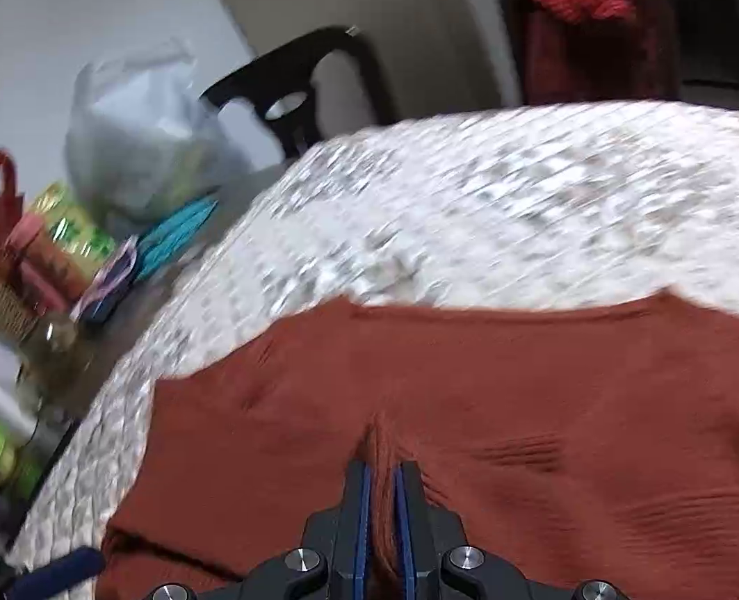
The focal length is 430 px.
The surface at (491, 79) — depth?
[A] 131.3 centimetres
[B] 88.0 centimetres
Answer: [B]
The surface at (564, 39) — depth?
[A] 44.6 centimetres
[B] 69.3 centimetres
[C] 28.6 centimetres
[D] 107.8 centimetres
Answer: [B]
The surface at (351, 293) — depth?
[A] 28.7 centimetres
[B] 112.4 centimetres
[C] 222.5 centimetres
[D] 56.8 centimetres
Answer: [A]
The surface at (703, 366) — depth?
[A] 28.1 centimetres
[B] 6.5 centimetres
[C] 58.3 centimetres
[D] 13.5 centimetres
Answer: [D]
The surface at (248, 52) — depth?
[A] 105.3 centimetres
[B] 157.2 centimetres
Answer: [A]
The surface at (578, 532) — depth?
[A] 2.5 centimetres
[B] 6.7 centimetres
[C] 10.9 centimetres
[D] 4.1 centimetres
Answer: [C]
